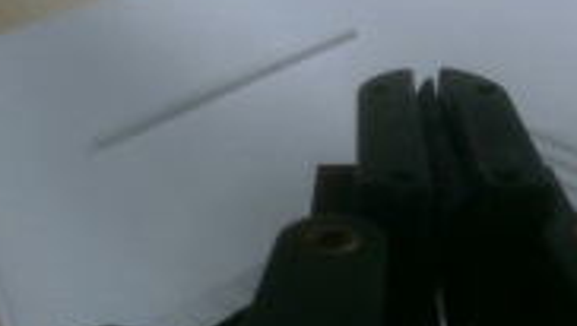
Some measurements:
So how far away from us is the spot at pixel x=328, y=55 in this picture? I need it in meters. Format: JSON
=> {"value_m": 0.142}
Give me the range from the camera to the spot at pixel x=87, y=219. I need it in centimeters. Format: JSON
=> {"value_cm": 12.6}
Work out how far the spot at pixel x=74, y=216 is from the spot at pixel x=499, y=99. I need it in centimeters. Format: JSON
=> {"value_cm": 7.7}
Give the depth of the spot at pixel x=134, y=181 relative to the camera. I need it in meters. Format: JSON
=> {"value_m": 0.129}
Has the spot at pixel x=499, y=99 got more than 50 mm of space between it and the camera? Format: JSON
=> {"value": true}
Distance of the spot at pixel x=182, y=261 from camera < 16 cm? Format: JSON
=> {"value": true}
